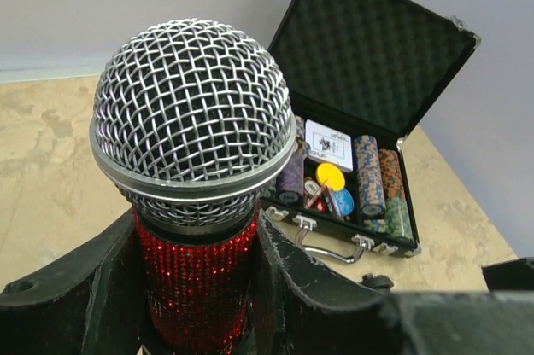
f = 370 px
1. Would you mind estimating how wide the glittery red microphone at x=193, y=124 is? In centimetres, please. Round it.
~4 cm.
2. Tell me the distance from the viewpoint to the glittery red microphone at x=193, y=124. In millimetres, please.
~84 mm.
